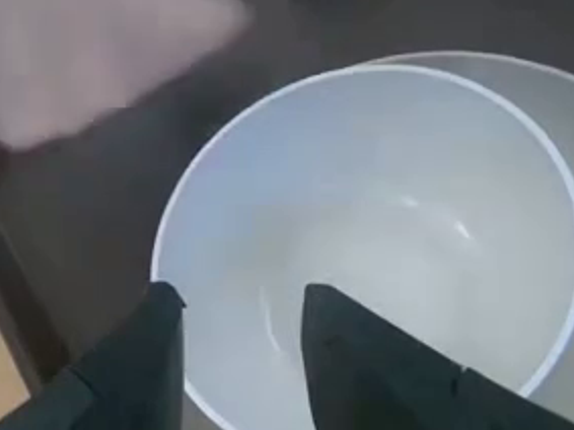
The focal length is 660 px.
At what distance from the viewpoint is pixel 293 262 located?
0.287 metres

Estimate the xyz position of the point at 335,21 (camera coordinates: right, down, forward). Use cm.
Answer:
(2.6, -11.3, 38.7)

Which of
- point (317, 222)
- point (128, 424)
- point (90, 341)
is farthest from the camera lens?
point (90, 341)

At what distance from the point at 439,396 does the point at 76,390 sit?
0.037 m

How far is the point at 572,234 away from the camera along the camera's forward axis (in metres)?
0.215

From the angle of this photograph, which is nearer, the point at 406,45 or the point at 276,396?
the point at 276,396

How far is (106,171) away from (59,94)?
0.211 feet

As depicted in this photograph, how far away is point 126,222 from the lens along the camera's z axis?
366mm

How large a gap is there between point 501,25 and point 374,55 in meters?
0.064

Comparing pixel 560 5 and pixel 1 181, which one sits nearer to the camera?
pixel 560 5

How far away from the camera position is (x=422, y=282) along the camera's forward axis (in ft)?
0.904

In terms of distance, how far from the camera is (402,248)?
284 millimetres

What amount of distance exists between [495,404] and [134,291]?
0.961ft

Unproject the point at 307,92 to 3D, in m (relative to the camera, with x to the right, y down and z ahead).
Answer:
(0.007, -0.050, 0.272)

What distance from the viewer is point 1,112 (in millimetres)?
334

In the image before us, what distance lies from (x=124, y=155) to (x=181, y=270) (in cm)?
16.2

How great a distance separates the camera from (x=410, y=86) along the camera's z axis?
0.892ft

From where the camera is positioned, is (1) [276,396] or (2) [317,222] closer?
(1) [276,396]

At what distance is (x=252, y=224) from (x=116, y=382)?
0.699 ft

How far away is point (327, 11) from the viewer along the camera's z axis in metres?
0.394

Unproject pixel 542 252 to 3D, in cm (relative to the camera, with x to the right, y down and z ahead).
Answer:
(8.5, 1.3, 23.7)

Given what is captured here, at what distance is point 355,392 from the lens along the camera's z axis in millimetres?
82

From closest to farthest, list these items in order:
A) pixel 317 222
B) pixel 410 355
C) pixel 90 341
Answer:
pixel 410 355
pixel 317 222
pixel 90 341
